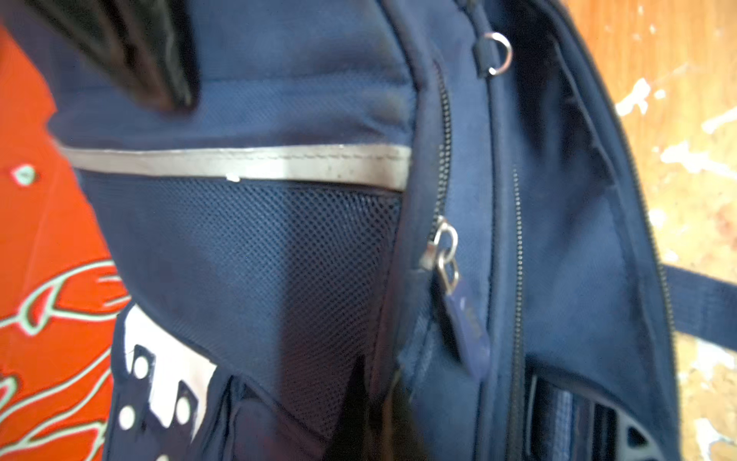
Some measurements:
Pixel (605,252) lies at roughly 112 mm from the camera.
The 3D distance between pixel (362,211) and pixel (489,318) comes to 56 mm.
Weighing pixel (280,74) against pixel (109,273) for camera distance, the nearer is pixel (280,74).
Pixel (362,211) appears at a camera distance of 77 mm.
Weighing pixel (652,184) against pixel (489,318) for camera distance, the nearer is pixel (489,318).
